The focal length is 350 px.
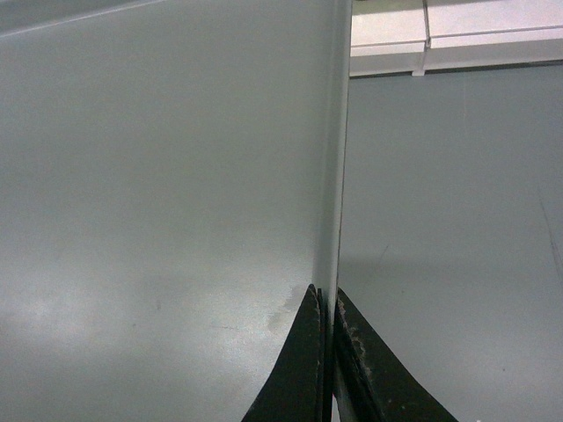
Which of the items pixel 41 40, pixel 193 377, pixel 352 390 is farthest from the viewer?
pixel 41 40

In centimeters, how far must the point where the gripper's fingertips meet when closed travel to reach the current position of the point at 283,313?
1.3

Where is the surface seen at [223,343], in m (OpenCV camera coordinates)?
(-0.019, 0.039, 0.108)

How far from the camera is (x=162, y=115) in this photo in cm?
15.4

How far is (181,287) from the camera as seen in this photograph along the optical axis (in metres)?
0.119

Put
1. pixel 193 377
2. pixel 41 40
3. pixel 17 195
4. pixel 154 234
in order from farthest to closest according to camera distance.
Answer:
pixel 41 40, pixel 17 195, pixel 154 234, pixel 193 377

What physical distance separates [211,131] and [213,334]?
0.079m

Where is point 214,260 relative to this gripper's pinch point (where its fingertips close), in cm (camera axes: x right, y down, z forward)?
(-3.4, -0.8, 1.8)

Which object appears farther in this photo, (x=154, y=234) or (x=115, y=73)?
(x=115, y=73)

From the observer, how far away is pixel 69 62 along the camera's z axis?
7.49 inches

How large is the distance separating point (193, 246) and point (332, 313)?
5.9 centimetres

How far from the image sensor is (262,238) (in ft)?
0.387

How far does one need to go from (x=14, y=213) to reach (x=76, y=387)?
9.0cm

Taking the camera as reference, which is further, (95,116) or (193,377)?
(95,116)

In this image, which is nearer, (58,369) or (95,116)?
(58,369)

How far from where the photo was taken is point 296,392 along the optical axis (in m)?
0.063

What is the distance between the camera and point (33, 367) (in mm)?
124

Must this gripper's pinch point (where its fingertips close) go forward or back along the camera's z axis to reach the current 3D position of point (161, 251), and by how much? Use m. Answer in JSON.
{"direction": "forward", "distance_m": 0.025}

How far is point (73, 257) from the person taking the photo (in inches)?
5.34

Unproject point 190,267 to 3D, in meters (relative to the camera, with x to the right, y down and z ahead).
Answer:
(-0.033, 0.017, 0.121)

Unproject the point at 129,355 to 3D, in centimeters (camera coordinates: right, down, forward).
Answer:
(-5.1, 4.5, 11.4)

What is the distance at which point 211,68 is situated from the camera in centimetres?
15.7

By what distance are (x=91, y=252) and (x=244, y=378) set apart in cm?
7.8

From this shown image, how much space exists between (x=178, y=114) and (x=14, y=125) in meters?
0.104

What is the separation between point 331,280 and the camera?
0.306 ft

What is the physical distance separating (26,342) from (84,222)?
47 mm

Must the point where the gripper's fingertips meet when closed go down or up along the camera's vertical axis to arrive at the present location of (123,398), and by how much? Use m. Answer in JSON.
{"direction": "down", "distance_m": 0.034}
